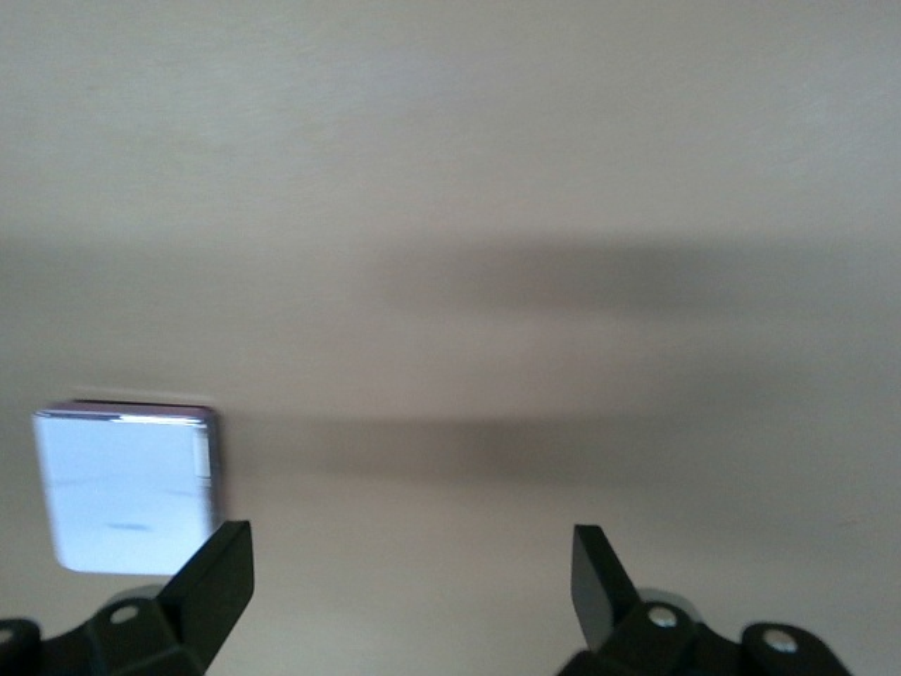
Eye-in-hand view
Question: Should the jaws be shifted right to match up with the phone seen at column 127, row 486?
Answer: No

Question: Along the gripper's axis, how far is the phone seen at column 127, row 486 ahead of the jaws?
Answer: ~84 mm

